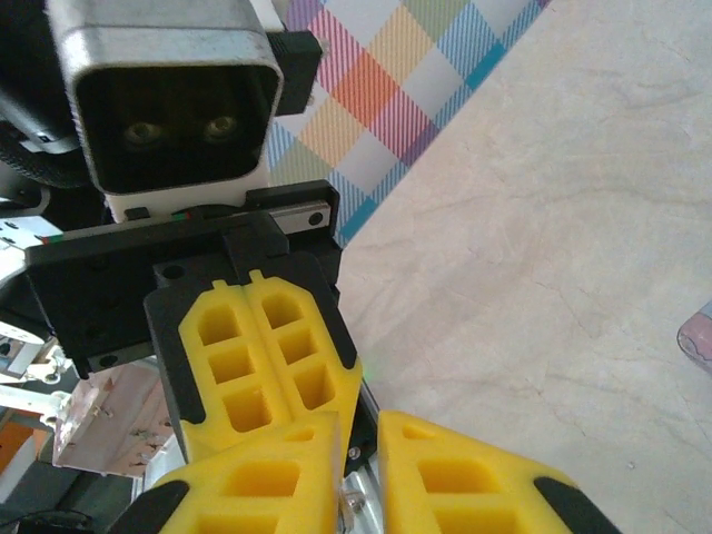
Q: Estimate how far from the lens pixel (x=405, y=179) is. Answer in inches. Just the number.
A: 28.3
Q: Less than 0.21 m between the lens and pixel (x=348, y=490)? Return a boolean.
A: False
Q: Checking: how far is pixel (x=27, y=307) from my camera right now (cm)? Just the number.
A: 42.0
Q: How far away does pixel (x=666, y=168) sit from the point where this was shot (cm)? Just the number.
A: 40.6
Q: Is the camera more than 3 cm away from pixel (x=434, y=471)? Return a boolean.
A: True
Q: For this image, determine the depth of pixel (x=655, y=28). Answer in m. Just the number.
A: 0.496
